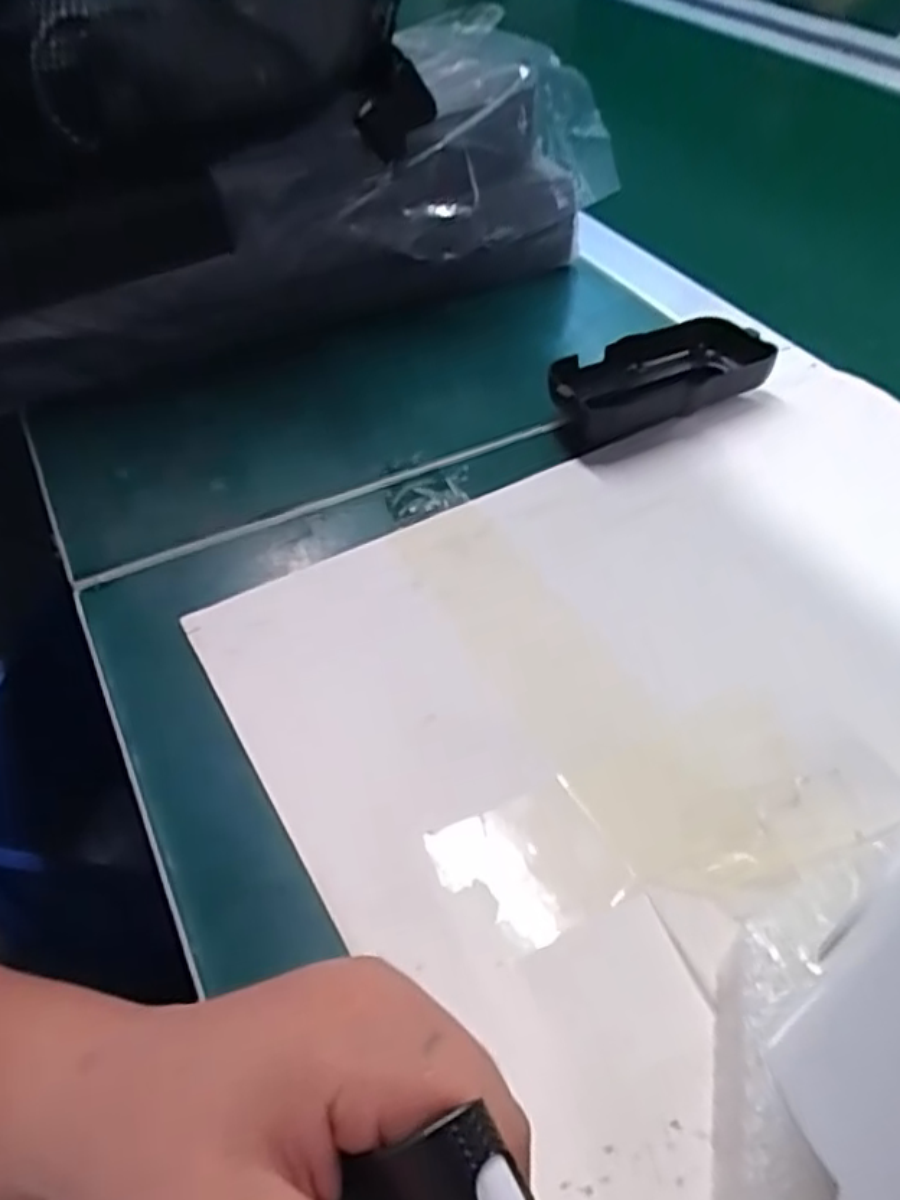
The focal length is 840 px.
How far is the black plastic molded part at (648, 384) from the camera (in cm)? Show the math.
Endpoints: (560, 418), (771, 343)
Actual size ~ 11.1 cm
Size in pixels = sqrt((771 - 560)**2 + (418 - 343)**2) = 224 px
Depth = focal length * actual size / size in pixels = 840 * 11.1 / 224 = 41.6 cm
